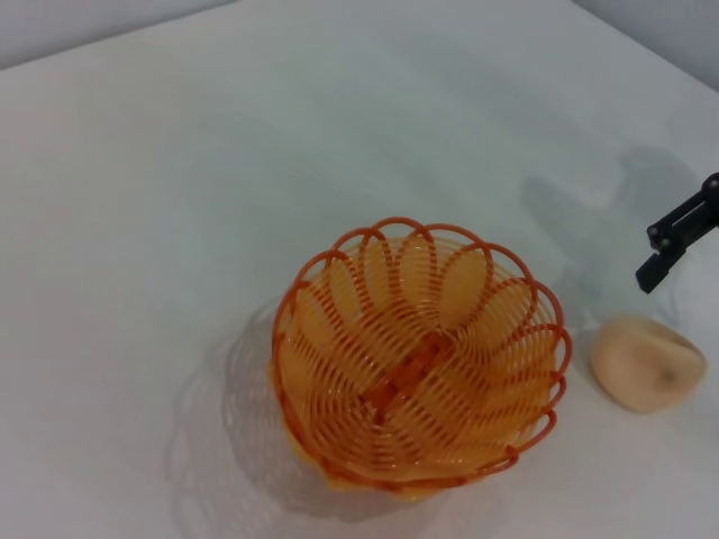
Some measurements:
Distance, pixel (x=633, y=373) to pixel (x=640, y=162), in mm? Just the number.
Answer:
288
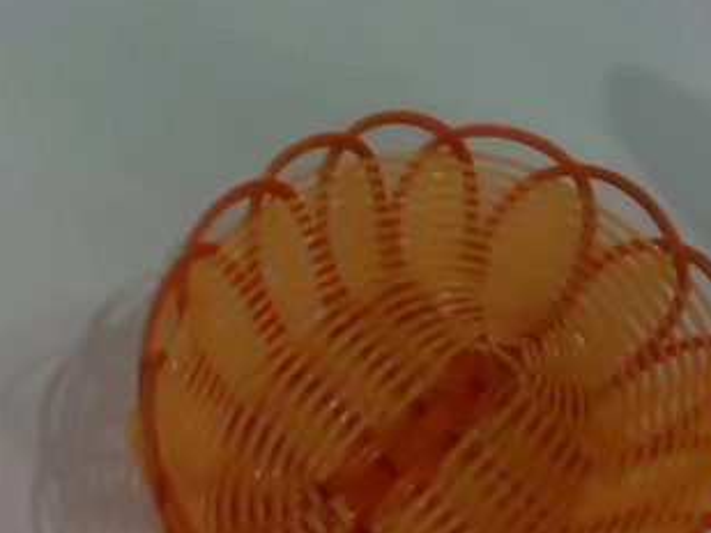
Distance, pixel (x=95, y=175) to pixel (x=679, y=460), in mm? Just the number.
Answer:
171
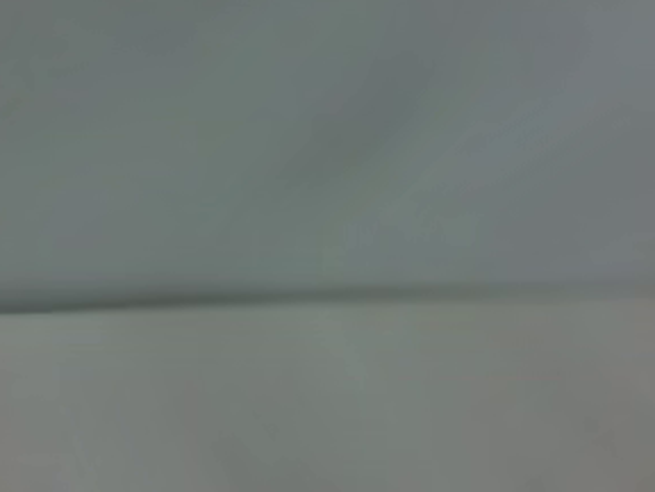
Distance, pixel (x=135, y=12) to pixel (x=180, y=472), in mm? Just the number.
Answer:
148
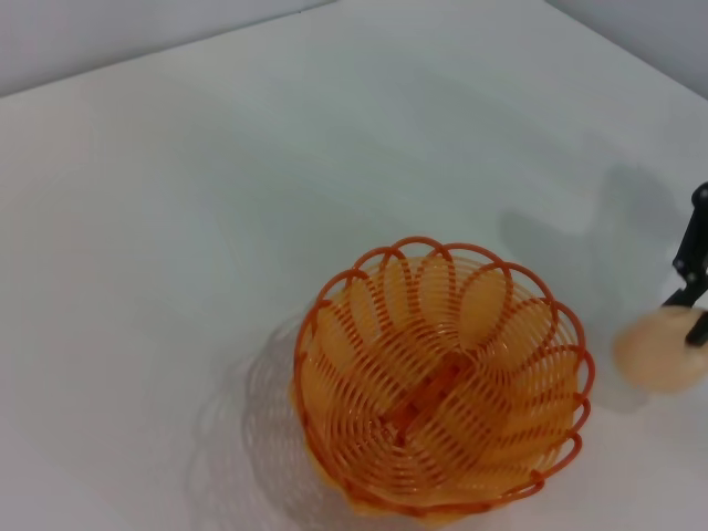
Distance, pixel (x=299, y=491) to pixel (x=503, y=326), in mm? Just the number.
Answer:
150
